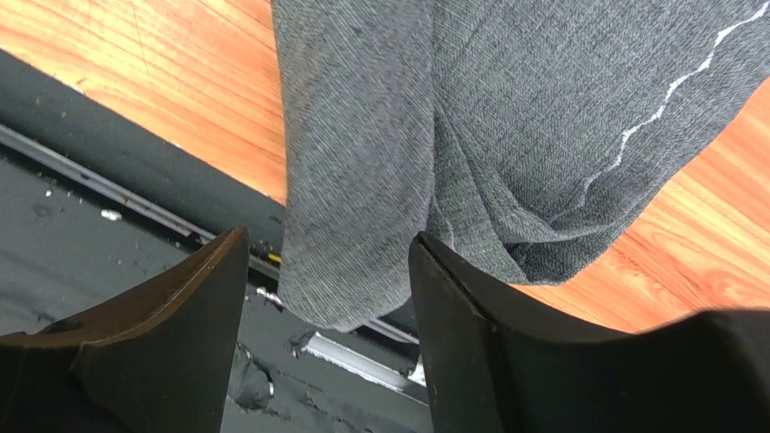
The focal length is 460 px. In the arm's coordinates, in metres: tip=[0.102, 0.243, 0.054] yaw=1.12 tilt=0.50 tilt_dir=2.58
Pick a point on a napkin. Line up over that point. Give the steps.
Napkin: pixel (355, 202)
Going straight down, the gripper lands at: (325, 233)
Error right in the image ≈ 0.010 m
Error up in the image ≈ 0.012 m
Image right, in the arm's axes = (cos(yaw), sin(yaw)) = (cos(1.12), sin(1.12)) = (0.436, 0.900)
Image up, in the arm's axes = (-sin(yaw), cos(yaw)) = (-0.900, 0.436)
Move = error right · image right + error up · image up = 0.010 · (0.436, 0.900) + 0.012 · (-0.900, 0.436) = (-0.006, 0.014) m
Target = tip + move = (0.102, 0.243) + (-0.006, 0.014) = (0.096, 0.257) m
Distance to move = √((-0.006)² + 0.014²) = 0.015 m
Lined up before the move (within 0.02 m)? 0.015 < 0.02, so yes
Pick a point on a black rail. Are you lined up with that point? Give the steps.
Black rail: pixel (88, 178)
Going straight down, the gripper lands at: (325, 233)
Error right in the image ≈ -0.100 m
Error up in the image ≈ 0.004 m
Image right, in the arm's axes = (cos(yaw), sin(yaw)) = (cos(1.12), sin(1.12)) = (0.436, 0.900)
Image up, in the arm's axes = (-sin(yaw), cos(yaw)) = (-0.900, 0.436)
Move = error right · image right + error up · image up = -0.100 · (0.436, 0.900) + 0.004 · (-0.900, 0.436) = (-0.047, -0.088) m
Target = tip + move = (0.102, 0.243) + (-0.047, -0.088) = (0.055, 0.155) m
Distance to move = √((-0.047)² + (-0.088)²) = 0.100 m
Lined up (within 0.02 m)? 0.100 ≥ 0.02, so no
